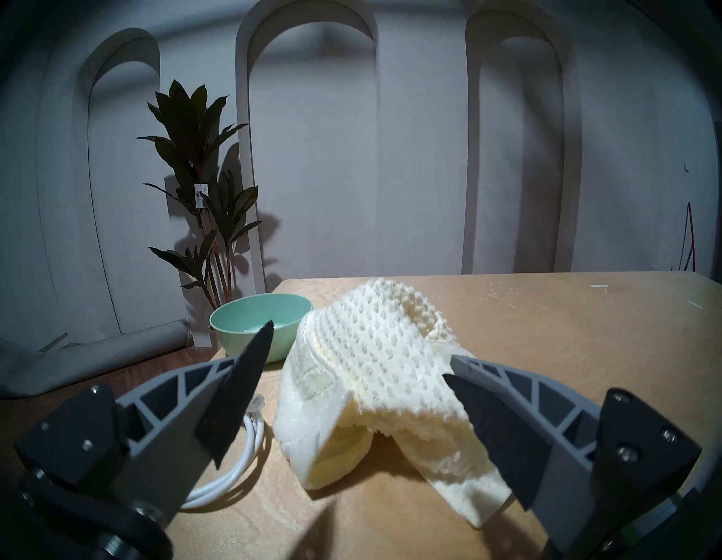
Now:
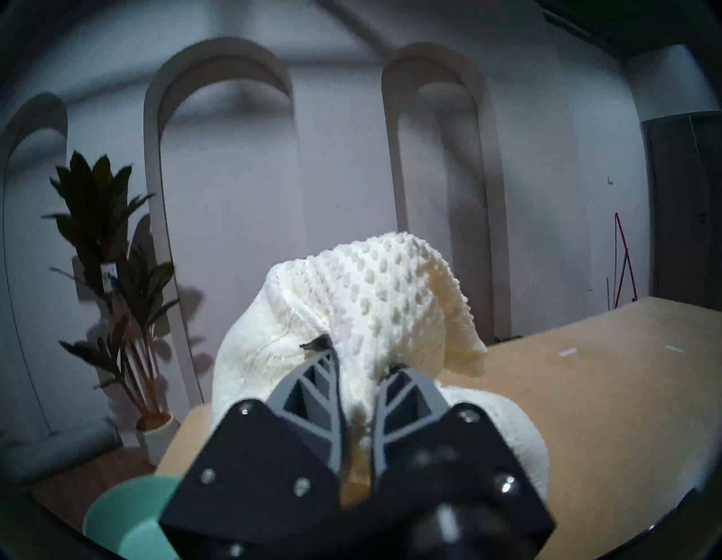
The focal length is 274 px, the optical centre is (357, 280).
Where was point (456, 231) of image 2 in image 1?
[527, 188]
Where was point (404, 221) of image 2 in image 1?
[476, 168]
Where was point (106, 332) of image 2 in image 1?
[193, 244]
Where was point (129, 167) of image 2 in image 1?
[224, 98]
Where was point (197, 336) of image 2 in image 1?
[270, 257]
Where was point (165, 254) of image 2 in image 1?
[250, 180]
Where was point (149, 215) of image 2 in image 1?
[238, 144]
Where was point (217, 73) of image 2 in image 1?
[304, 15]
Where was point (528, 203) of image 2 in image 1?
[603, 171]
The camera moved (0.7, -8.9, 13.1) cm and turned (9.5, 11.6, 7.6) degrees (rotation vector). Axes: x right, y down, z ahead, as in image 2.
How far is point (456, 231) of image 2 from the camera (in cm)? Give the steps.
Same point in image 1: (527, 188)
Lens distortion: too large to triangulate
Depth by eye ~ 188.3 cm
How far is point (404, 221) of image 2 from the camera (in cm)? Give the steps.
Same point in image 1: (476, 168)
Lens distortion: small
Without the rotation = (476, 168) rotated by (-9.5, -11.6, -7.6) degrees = (399, 213)
Shift in y = 213 - 221 = -8 px, too small to triangulate
Depth by eye ~ 178.3 cm
